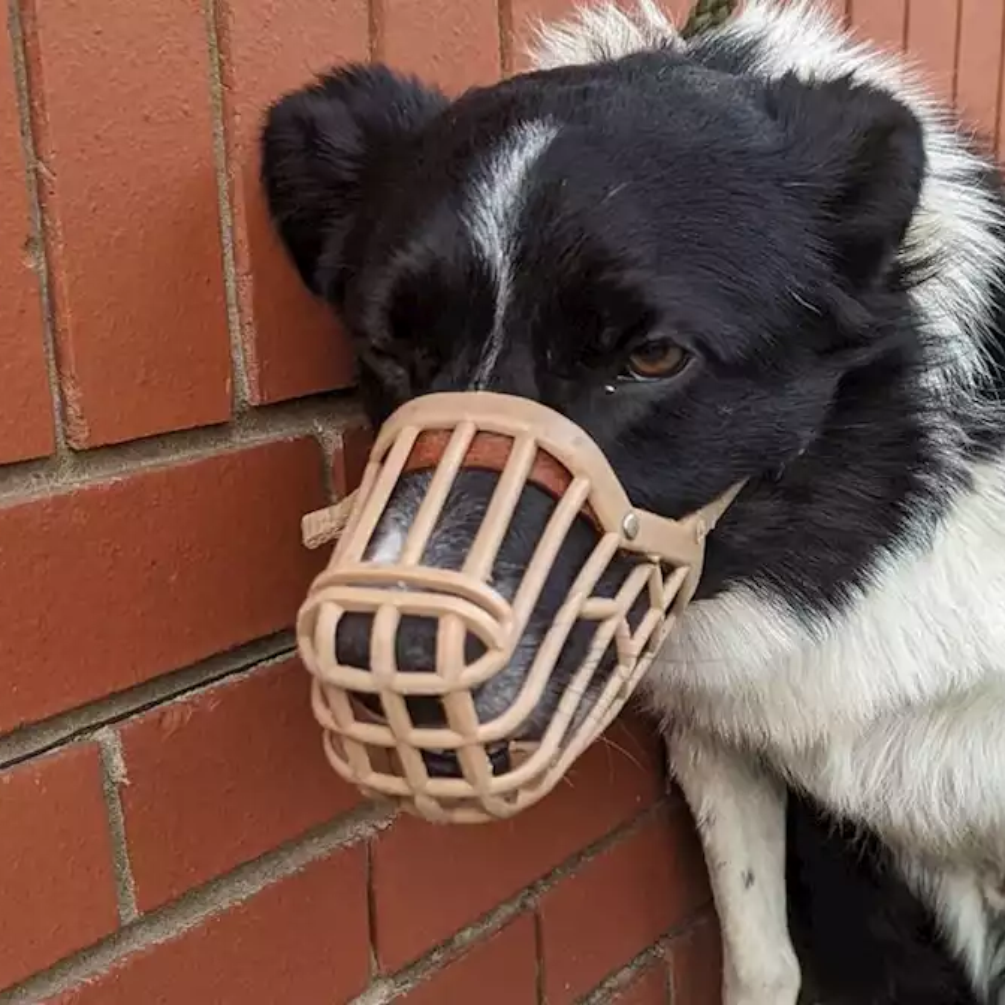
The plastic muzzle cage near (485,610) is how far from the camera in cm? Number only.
63.1
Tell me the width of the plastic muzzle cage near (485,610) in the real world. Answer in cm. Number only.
10.2
